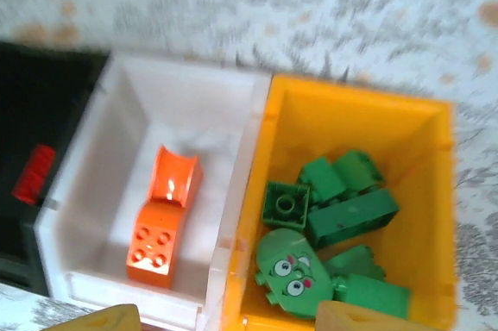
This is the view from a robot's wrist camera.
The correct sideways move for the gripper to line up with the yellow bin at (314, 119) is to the right.
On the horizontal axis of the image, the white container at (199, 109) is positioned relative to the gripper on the left.
